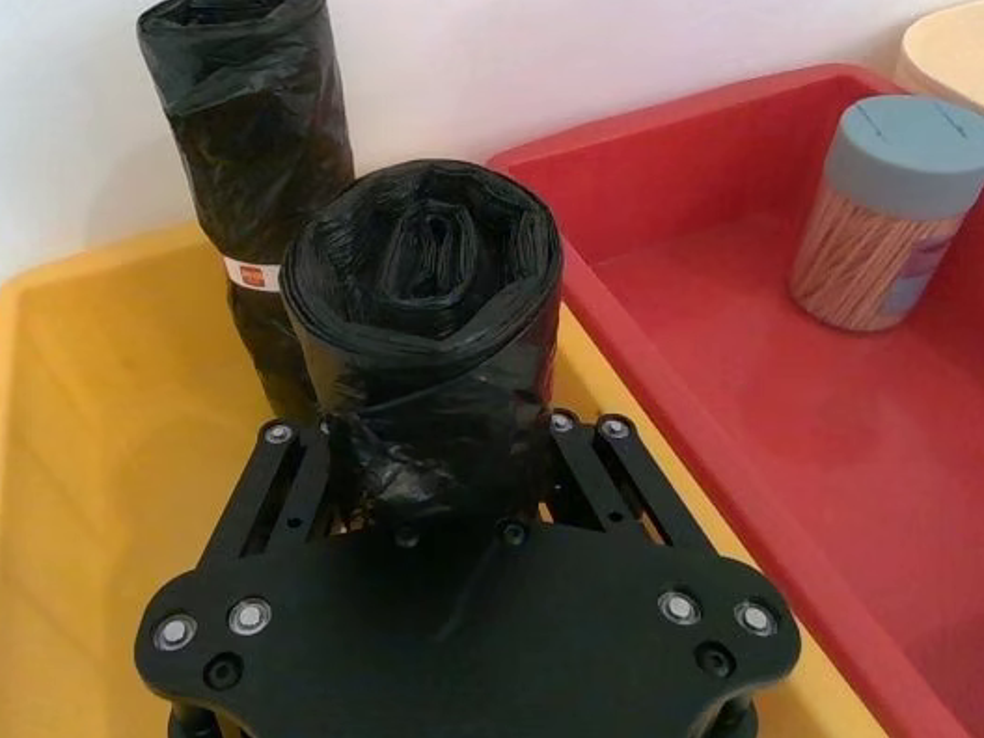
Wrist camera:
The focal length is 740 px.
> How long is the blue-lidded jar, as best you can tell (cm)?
Measured along its longest side, the blue-lidded jar is about 9.2 cm.
